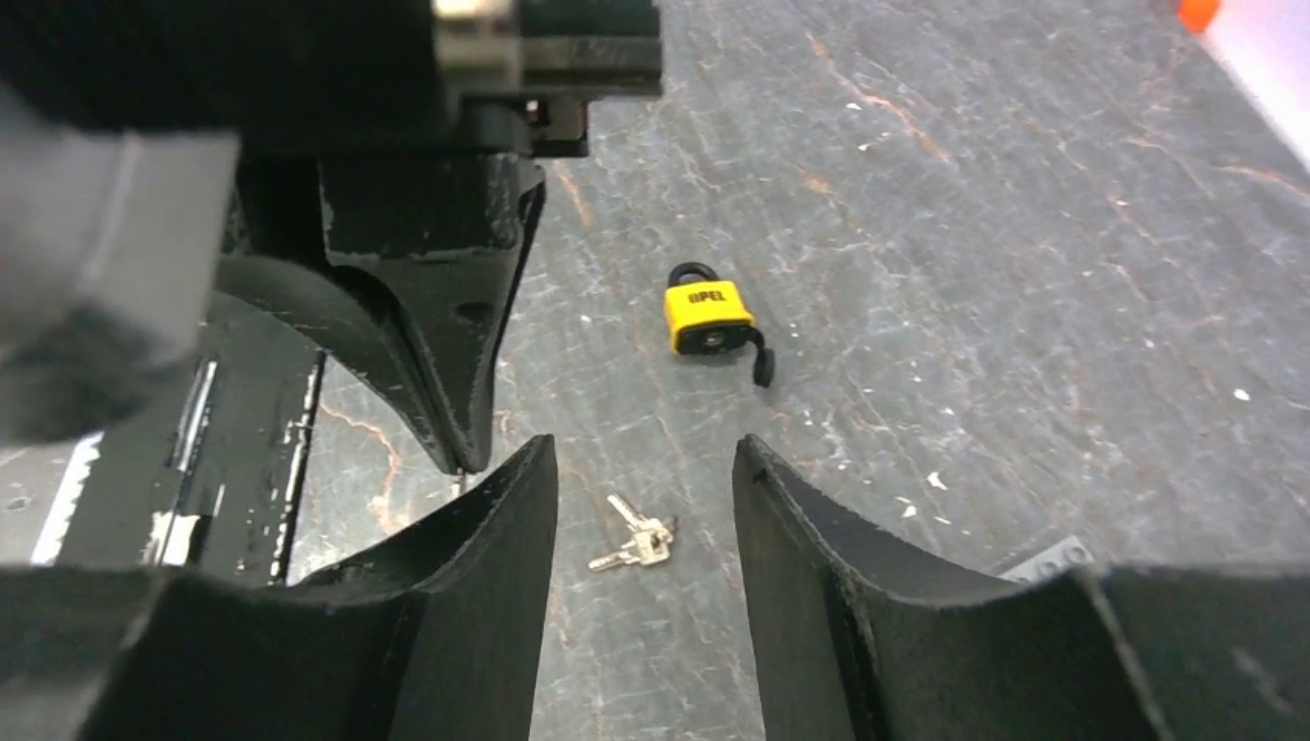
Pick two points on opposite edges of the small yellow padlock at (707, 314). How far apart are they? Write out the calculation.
Physical size ~ 6.3 cm
Endpoints: (665, 298), (764, 338)
Size in pixels = sqrt((764 - 665)**2 + (338 - 298)**2) = 107 px
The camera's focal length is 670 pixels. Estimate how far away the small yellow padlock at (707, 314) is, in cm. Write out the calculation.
Distance = focal length * physical size / size in pixels = 670 * 6.3 / 107 = 39.4 cm
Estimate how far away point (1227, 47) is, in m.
0.574
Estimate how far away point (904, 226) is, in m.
0.464
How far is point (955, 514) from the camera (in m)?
0.359
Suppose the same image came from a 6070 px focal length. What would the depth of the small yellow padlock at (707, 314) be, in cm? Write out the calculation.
Distance = focal length * physical size / size in pixels = 6070 * 6.3 / 107 = 357.4 cm
